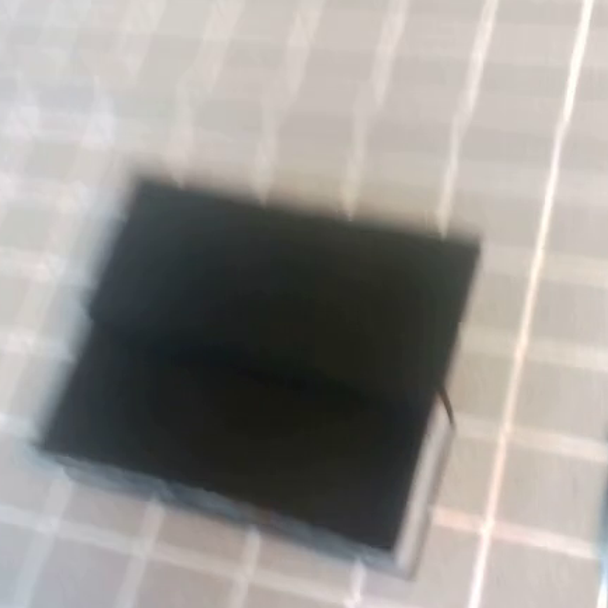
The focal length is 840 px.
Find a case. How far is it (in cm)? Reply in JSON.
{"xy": [265, 369], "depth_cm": 35.2}
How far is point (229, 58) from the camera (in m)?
0.471
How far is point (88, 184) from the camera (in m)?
0.456
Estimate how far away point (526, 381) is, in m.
0.372
